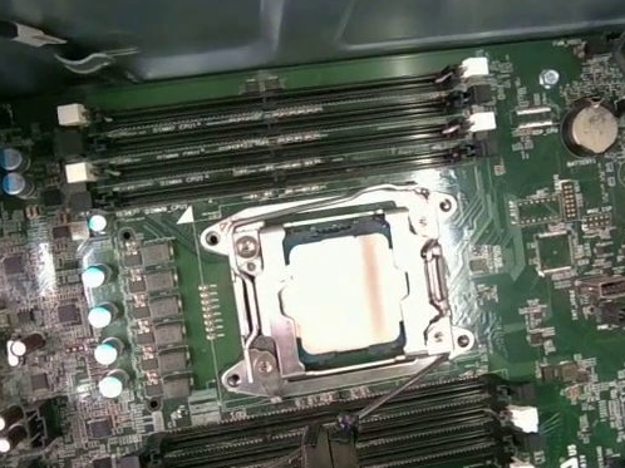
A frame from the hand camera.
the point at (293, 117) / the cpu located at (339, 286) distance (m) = 0.069
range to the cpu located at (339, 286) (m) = 0.193
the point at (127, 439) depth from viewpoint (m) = 0.190
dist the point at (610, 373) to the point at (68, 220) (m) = 0.235
